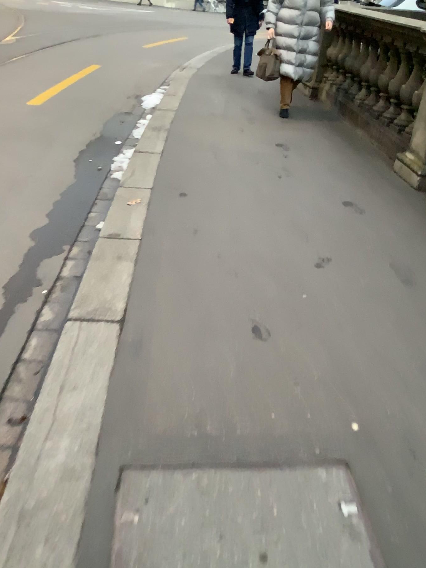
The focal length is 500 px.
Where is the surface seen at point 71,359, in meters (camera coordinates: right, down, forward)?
(-0.56, 0.30, 1.97)

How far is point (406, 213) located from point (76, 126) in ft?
10.7

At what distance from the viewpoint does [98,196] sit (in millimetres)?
3522

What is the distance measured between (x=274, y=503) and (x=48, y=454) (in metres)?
0.72

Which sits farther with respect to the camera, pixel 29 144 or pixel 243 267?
pixel 29 144

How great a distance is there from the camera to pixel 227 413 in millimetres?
1763

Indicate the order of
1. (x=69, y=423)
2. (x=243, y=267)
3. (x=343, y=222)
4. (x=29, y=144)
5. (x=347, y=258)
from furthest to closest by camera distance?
(x=29, y=144), (x=343, y=222), (x=347, y=258), (x=243, y=267), (x=69, y=423)

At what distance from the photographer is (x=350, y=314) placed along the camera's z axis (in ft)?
7.66

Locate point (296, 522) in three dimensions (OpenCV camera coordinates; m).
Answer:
(0.24, 0.68, 1.44)

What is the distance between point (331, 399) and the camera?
1.85 meters

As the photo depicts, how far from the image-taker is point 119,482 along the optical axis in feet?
4.95

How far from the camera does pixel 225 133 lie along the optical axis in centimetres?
481

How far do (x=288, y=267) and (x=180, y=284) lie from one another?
614mm

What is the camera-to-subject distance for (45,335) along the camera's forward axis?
2.20m

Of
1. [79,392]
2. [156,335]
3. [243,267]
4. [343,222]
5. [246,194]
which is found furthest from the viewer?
[246,194]

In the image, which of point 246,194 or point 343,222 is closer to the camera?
point 343,222

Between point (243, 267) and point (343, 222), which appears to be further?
point (343, 222)

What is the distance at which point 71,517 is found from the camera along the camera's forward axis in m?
1.40

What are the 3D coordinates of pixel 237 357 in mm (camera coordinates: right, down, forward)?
(97, 297, 2025)

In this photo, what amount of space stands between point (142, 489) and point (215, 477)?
0.23 metres

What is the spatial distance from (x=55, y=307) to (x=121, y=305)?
1.15 feet

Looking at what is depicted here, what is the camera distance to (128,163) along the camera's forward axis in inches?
158

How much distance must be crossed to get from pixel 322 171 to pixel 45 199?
2.17 metres
